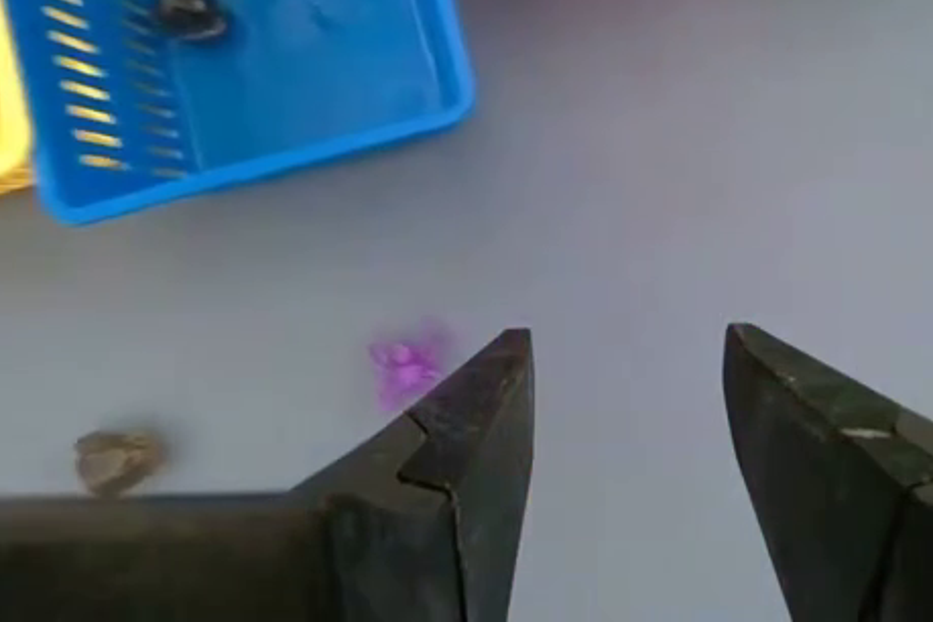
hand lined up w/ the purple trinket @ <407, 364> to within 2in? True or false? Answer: false
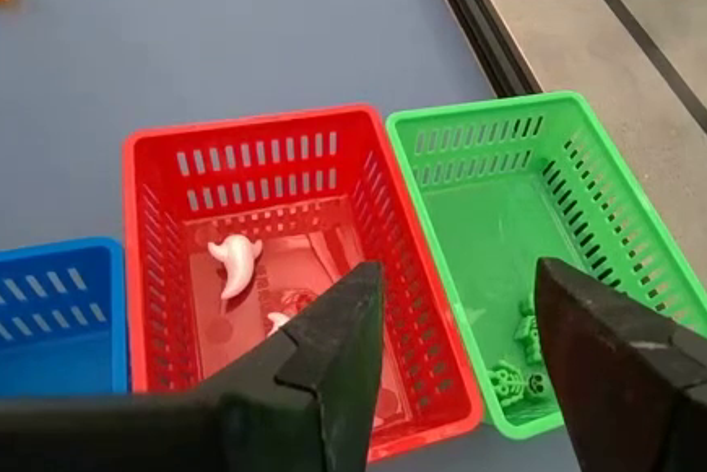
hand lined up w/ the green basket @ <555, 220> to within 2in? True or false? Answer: false
